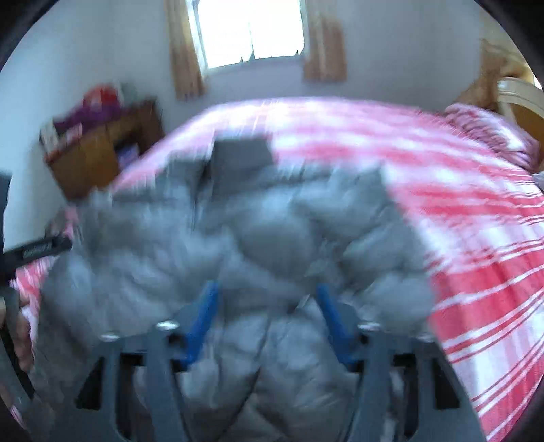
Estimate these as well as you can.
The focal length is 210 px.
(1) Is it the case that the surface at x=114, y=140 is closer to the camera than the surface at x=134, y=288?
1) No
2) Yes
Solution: 1
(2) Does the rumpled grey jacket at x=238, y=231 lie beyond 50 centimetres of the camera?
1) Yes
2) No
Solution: 2
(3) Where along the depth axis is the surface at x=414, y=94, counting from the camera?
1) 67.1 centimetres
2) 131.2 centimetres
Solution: 2
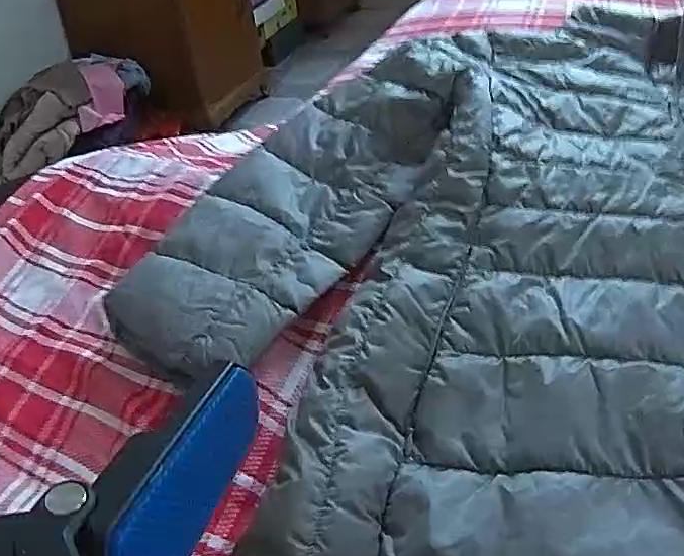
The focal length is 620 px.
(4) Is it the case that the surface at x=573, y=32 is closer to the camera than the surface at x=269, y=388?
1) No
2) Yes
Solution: 1
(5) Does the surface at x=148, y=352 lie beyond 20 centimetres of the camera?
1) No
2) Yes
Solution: 2
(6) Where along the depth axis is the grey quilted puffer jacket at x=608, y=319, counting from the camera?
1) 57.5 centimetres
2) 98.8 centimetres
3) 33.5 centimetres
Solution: 3
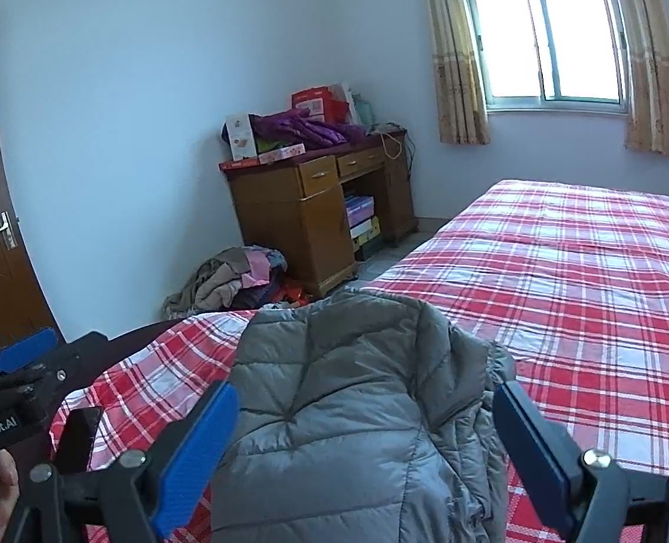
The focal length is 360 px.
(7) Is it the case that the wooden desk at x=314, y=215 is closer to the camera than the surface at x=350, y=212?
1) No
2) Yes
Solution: 2
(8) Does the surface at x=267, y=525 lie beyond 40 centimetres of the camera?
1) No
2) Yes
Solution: 1
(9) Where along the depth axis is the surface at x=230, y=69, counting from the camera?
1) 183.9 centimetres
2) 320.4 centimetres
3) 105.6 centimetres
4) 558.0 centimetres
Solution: 1
